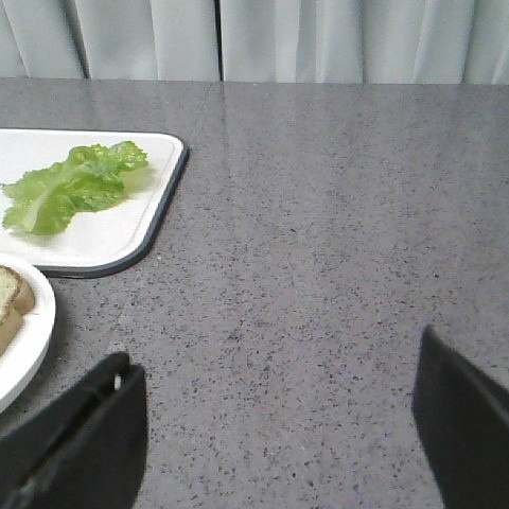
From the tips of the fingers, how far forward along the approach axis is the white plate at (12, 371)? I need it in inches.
7.2 in
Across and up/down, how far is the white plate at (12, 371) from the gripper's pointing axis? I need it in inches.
left: 6.5 in and down: 4.8 in
